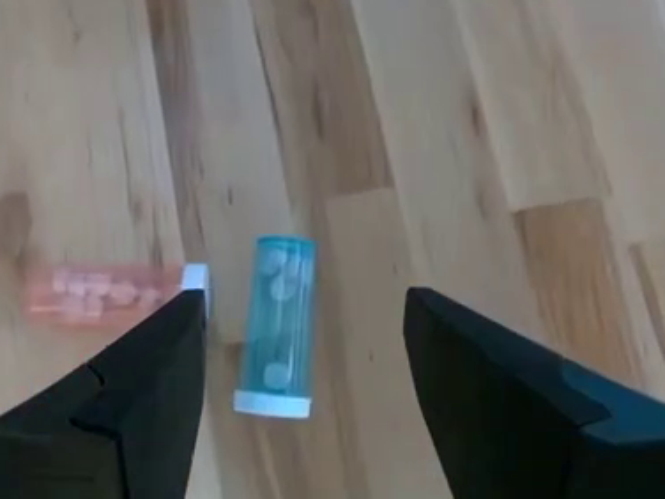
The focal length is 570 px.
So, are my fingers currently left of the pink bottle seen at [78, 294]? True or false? False.
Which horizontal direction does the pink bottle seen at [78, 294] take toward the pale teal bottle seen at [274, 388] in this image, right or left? Right.
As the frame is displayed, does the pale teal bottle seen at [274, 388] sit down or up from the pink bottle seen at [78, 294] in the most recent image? Down.
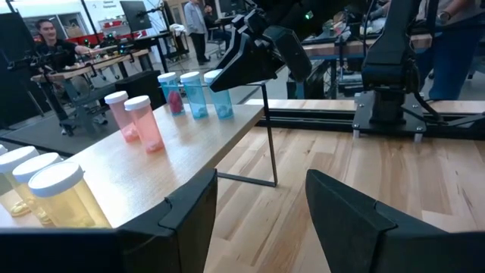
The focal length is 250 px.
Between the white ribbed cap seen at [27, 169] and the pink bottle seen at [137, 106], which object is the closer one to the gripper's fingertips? The white ribbed cap.
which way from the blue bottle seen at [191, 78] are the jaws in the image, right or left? Right.
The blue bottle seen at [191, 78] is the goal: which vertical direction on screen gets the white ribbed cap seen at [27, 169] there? Up.
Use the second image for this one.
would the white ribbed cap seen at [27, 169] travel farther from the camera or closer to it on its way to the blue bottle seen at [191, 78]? Farther.
